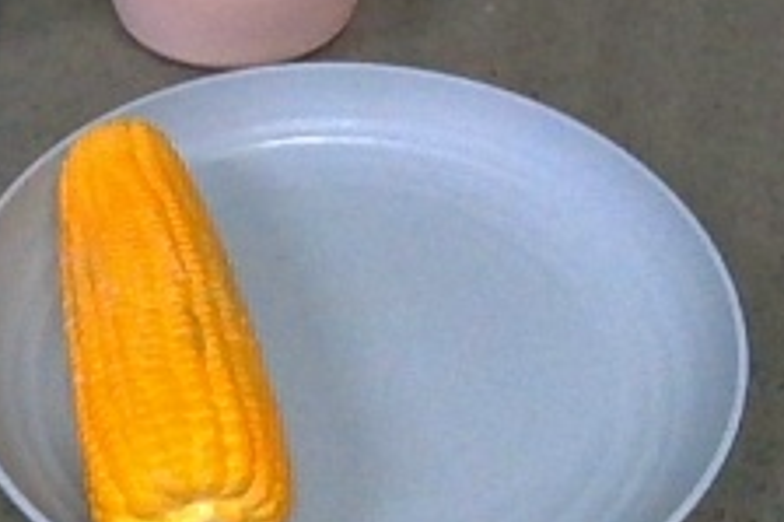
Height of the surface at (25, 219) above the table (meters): 0.026
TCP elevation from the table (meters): 0.230
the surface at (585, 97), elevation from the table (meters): 0.000
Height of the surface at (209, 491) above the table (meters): 0.039
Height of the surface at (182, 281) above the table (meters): 0.048
